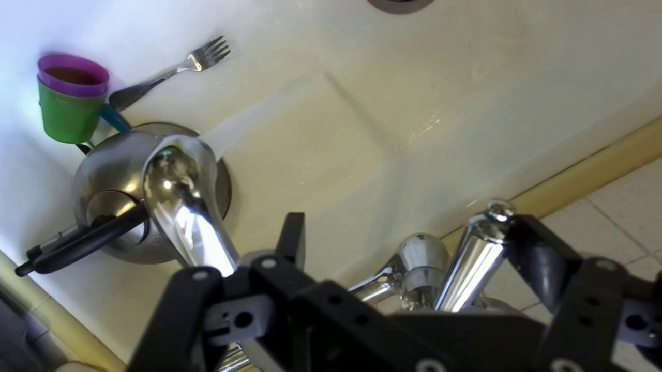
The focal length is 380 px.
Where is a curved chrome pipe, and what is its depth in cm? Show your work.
Position in the image: (180, 166)
Endpoints: (152, 217), (216, 202)
Size in pixels = √((216 − 152)² + (217 − 202)²) = 66 px
True size ≈ 2.7 cm
Depth = focal length × true size ÷ size in pixels = 380 × 2.7 ÷ 66 = 15.5 cm
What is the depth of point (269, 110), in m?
0.521
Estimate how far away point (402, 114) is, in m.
0.497
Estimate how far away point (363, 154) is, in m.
0.524
